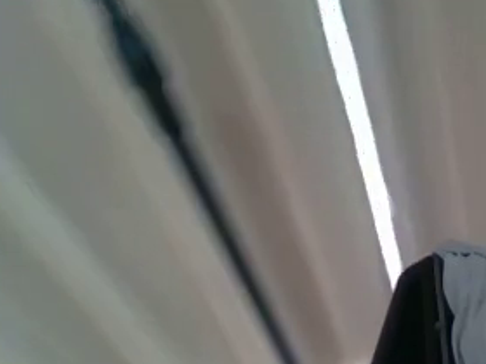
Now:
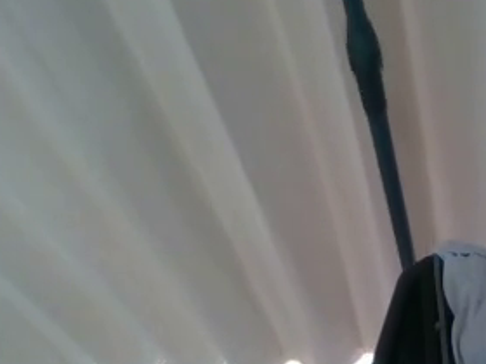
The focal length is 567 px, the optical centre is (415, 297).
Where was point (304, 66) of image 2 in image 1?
[106, 83]
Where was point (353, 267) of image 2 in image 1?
[220, 305]
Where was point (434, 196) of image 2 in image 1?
[297, 218]
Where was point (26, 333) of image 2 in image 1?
out of view
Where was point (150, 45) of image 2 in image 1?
out of view
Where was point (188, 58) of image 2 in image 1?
out of view
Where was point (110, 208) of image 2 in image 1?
out of view
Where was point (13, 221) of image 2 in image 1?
out of view
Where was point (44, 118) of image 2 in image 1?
out of view
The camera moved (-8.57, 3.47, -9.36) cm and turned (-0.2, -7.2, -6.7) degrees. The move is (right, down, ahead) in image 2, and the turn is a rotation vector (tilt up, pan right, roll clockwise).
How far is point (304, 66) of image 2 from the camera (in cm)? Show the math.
Match in image 1: (106, 83)
Lens distortion: small
With the camera's turn undone = (106, 83) rotated by (0.2, 7.2, 6.7) degrees = (217, 64)
Shift in x = 217 − 304 = -87 px
Pixels from centre = 217 − 415 = -198 px
Depth = (focal length × move right − pixels from centre × move ahead) / shift = (567 × (-8.57) − (-198) × (-9.36)) / (-87) = (-4859.19 − 1853.28) / (-87) = -6712.47 / (-87) = 77.2 cm
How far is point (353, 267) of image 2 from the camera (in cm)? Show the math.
Match in image 1: (220, 305)
Lens distortion: small
With the camera's turn undone = (220, 305) rotated by (0.2, 7.2, 6.7) degrees = (297, 285)
Shift in x = 297 − 353 = -56 px
Pixels from centre = 297 − 415 = -118 px
Depth = (focal length × move right − pixels from centre × move ahead) / shift = (567 × (-8.57) − (-118) × (-9.36)) / (-56) = (-4859.19 − 1104.48) / (-56) = -5963.67 / (-56) = 106.5 cm
